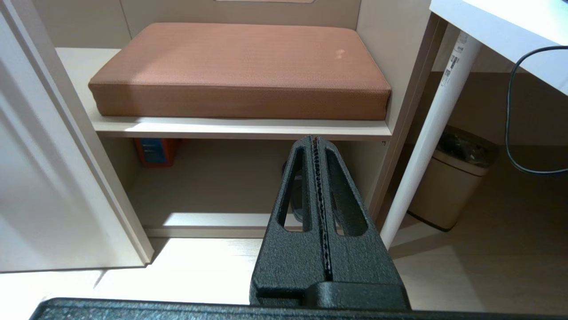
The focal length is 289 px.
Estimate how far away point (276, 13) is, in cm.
92.0
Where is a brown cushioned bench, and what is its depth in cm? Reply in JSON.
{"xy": [240, 67], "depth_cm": 67.6}
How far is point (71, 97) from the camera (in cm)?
50.5
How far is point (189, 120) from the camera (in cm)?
66.2
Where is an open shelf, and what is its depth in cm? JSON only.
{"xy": [222, 196], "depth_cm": 95.2}
